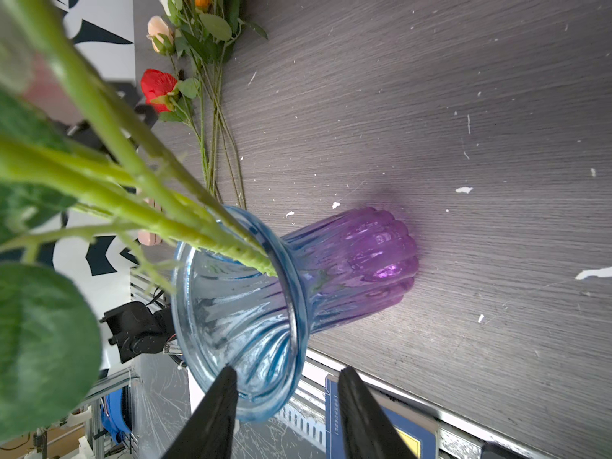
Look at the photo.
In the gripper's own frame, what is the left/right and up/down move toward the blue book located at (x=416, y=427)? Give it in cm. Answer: right: 12.7 cm / down: 20.6 cm
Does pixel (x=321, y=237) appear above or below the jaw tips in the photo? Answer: above
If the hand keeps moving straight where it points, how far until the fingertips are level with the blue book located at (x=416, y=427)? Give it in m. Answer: about 0.095 m
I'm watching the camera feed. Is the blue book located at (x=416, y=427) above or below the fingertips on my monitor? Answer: below
